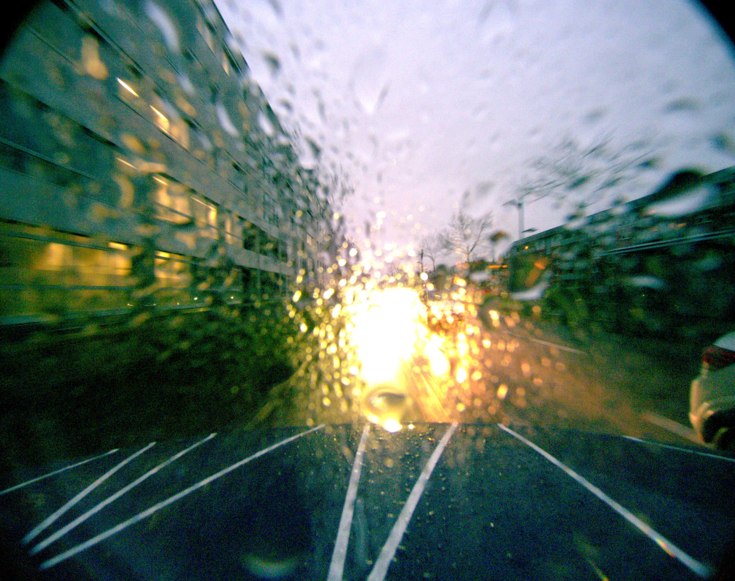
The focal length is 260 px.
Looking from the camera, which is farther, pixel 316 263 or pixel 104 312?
pixel 316 263

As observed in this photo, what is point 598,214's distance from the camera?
2139 inches

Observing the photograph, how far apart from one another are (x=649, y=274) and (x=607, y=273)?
54048 millimetres

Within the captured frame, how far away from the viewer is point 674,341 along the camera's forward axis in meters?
2.21

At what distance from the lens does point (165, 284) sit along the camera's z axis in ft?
39.5

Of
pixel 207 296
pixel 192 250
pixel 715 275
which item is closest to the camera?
pixel 715 275

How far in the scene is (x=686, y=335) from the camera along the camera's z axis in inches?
83.0

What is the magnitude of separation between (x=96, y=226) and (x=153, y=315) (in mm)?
3834

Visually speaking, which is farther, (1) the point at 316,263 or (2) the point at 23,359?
(1) the point at 316,263

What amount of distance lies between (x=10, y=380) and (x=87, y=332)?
17.5 ft

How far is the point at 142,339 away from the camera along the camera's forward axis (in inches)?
287

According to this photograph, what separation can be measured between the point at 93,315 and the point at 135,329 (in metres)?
1.47

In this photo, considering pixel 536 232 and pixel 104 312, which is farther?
pixel 536 232

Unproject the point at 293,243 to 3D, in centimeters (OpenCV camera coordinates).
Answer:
(-905, -594, 3104)

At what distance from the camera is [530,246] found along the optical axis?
70728mm

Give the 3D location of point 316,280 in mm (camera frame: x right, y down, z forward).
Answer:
(-8786, -2164, 43438)

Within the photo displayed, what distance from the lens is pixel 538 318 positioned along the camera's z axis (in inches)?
472

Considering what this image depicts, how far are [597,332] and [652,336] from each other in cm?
821

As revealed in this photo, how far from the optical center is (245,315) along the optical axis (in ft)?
44.2

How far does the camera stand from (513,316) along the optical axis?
1387 centimetres

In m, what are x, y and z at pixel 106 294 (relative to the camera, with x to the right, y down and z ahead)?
(-9.52, 0.02, 9.37)

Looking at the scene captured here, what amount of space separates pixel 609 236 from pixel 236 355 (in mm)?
64787

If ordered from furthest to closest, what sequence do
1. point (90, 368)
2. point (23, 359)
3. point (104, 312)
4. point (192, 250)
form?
point (192, 250)
point (104, 312)
point (23, 359)
point (90, 368)
